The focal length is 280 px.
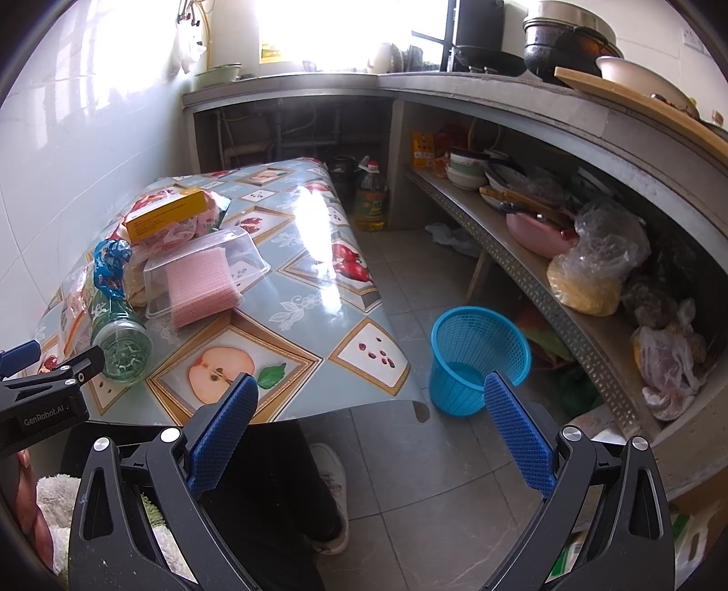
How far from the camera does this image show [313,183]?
58.4 cm

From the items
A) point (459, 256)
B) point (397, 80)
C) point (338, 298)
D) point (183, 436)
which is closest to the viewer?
point (183, 436)

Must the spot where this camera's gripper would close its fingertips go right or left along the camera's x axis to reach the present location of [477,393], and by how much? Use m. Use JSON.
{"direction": "right", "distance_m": 0.228}

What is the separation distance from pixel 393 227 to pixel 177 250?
3.919 feet

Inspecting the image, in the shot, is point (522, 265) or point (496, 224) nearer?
point (522, 265)

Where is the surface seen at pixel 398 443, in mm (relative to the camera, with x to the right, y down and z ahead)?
(64, 363, 631)

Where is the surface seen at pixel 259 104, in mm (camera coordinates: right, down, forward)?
(-563, -963, 1059)

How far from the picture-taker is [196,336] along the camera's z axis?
0.838 ft

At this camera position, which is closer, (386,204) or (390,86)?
(390,86)

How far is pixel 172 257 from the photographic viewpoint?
10.01 inches

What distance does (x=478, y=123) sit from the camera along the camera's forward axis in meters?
1.058

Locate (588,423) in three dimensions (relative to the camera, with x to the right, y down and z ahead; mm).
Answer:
(560, 324, 509)

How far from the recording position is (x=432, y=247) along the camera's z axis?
1296mm

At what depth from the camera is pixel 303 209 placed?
18.77 inches

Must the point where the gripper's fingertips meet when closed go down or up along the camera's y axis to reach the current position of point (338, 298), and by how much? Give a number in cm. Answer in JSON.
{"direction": "up", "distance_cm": 3.7}

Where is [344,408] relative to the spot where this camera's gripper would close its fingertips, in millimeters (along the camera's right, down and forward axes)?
(-23, 50, 81)

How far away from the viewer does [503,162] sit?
3.387 feet

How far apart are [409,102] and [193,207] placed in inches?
41.33

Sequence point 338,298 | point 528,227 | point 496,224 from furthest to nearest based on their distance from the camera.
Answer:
point 496,224 → point 528,227 → point 338,298

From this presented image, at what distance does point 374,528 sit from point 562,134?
2.884ft

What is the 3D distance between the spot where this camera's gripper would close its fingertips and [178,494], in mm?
100

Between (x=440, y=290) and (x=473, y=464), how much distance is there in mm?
662

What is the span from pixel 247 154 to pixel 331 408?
1.809 metres

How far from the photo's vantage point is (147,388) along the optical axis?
0.652 ft

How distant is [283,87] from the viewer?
0.969 metres

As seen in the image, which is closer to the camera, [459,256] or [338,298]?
[338,298]

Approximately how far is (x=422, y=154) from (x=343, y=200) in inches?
18.80
